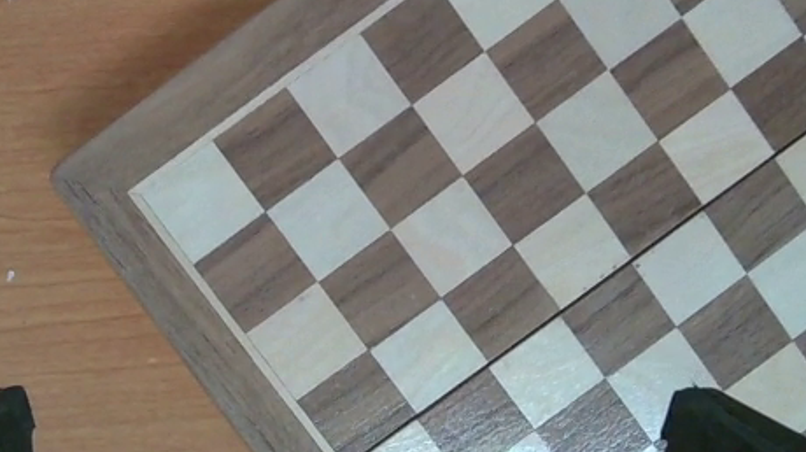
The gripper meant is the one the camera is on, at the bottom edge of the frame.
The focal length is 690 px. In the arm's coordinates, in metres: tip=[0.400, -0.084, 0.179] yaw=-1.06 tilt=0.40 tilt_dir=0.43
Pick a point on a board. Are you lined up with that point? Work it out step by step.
Board: pixel (516, 190)
Where the gripper would land: (335, 270)
Gap right in the picture ≈ 0.062 m
Gap up in the picture ≈ 0.027 m
Picture right, in the arm's axes = (cos(yaw), sin(yaw)) = (cos(-1.06), sin(-1.06)) = (0.489, -0.872)
Picture up, in the arm's axes = (-sin(yaw), cos(yaw)) = (0.872, 0.489)
Move = gap right × picture right + gap up × picture up = 0.062 × (0.489, -0.872) + 0.027 × (0.872, 0.489) = (0.054, -0.041) m
New position = tip + move = (0.400, -0.084) + (0.054, -0.041) = (0.454, -0.125) m
Length of the move = √(0.054² + (-0.041)²) = 0.068 m
Lined up (within 0.02 m)? 0.068 ≥ 0.02, so no
